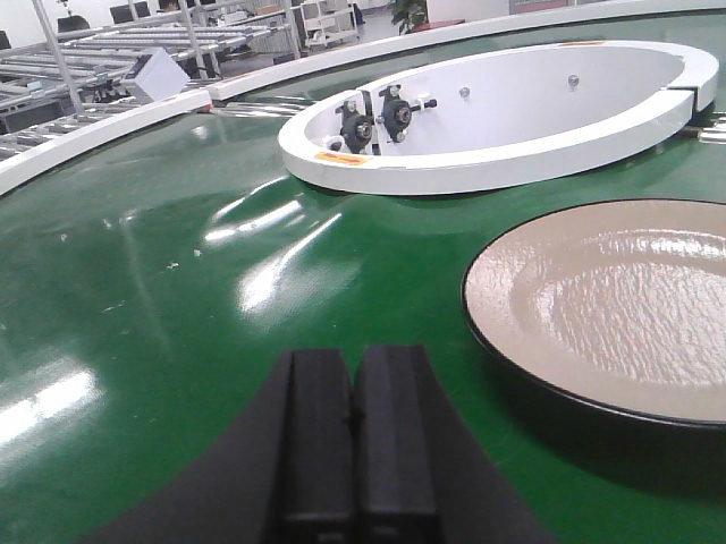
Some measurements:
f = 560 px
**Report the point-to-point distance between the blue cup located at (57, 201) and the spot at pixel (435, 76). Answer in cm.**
This image doesn't seem to have a blue cup in it.

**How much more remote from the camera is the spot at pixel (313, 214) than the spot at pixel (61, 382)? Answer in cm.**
19.4 cm

